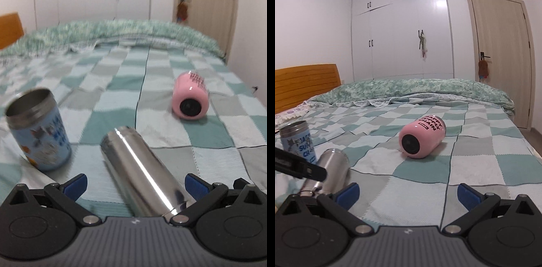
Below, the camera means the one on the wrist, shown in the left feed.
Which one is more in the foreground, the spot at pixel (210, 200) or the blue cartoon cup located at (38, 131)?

spot at pixel (210, 200)

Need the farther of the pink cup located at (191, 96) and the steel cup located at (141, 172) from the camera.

pink cup

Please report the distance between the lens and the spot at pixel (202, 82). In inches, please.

12.6

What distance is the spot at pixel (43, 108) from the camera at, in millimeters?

165

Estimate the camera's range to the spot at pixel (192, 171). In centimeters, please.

21.9

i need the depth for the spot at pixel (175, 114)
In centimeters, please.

32.8

